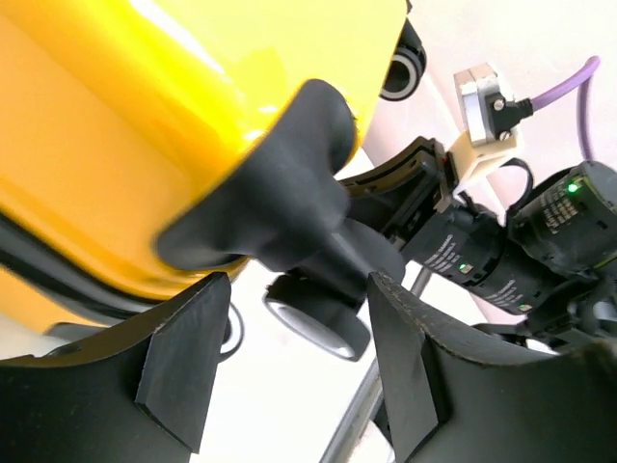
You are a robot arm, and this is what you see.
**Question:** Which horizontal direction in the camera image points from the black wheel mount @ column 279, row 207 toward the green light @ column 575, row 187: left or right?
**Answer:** right

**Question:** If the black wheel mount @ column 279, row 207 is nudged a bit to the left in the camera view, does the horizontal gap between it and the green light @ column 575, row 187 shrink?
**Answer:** no

